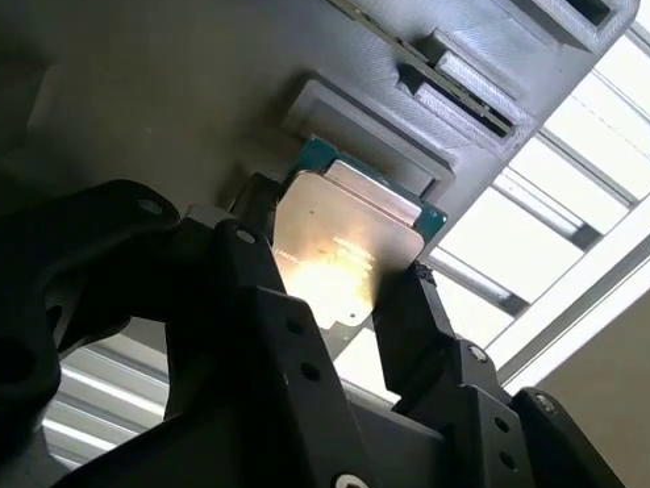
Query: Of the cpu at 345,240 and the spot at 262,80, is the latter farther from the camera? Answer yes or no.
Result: yes
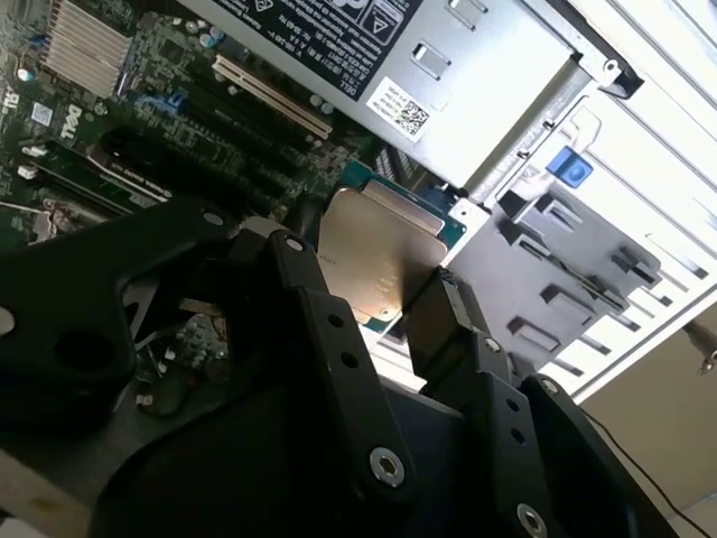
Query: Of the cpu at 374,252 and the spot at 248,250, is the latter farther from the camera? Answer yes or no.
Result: no
